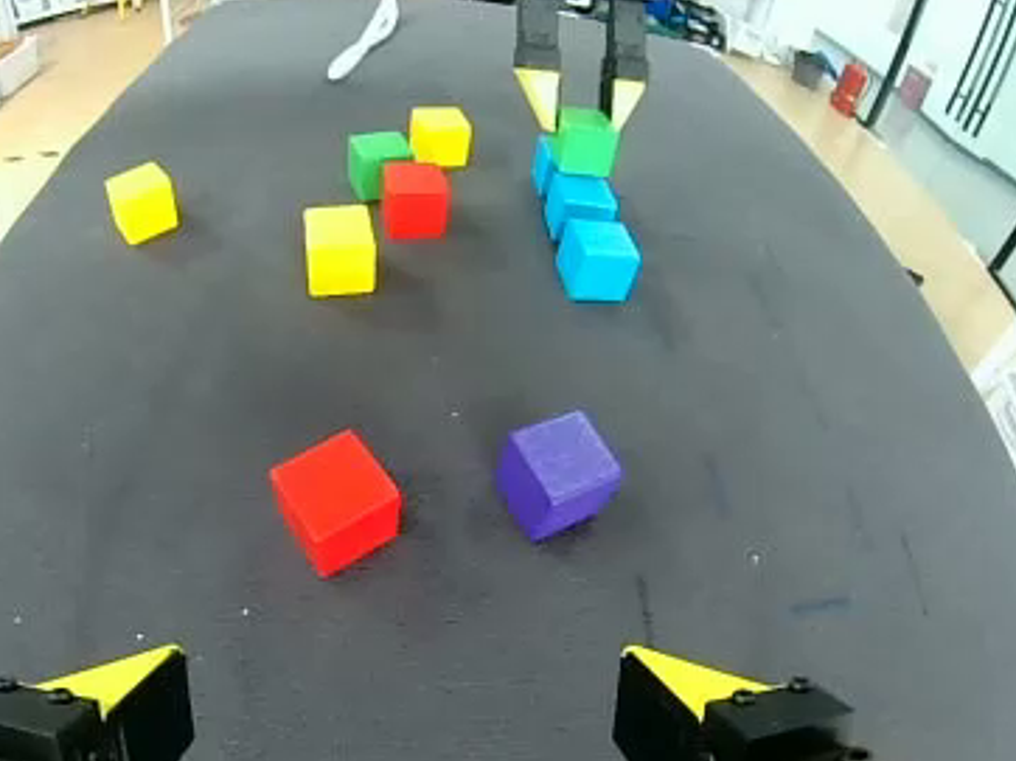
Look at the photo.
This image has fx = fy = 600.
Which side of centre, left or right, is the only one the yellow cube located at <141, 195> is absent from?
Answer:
right
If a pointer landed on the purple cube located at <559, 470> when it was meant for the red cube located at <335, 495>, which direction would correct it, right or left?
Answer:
left
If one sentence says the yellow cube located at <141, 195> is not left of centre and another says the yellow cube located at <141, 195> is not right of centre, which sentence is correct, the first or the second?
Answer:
the second
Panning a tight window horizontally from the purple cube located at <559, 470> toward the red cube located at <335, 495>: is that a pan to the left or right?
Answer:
left
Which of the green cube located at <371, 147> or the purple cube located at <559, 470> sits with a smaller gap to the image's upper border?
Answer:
the green cube
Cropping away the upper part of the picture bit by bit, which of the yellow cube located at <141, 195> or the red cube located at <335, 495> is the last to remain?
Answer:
the red cube
